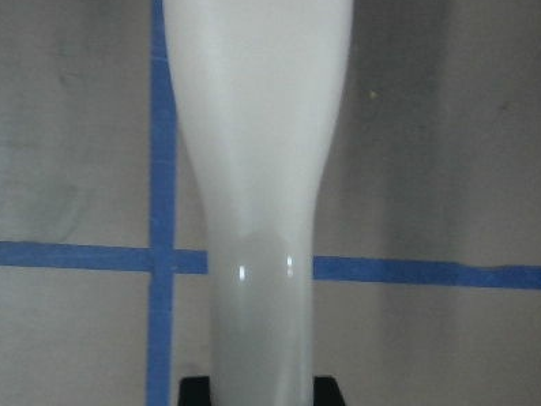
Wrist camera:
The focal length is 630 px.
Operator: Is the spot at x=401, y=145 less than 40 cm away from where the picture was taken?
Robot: yes
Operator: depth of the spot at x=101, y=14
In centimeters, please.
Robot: 21.4 cm
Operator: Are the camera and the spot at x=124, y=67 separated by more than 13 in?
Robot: no
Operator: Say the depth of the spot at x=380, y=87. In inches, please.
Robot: 9.1 in
